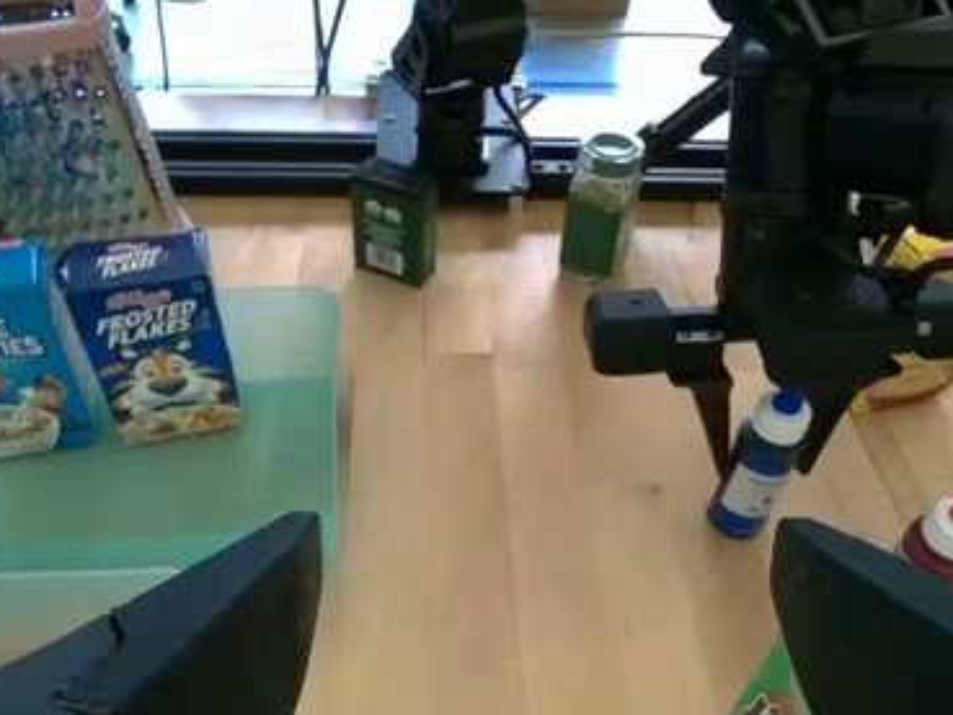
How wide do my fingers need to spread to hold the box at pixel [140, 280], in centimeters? approx. 7.3 cm
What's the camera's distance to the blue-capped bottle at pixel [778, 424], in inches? approx. 16.6 in
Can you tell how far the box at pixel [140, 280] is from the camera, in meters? approx. 0.429 m
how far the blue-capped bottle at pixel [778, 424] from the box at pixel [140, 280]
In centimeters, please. approx. 33.4 cm
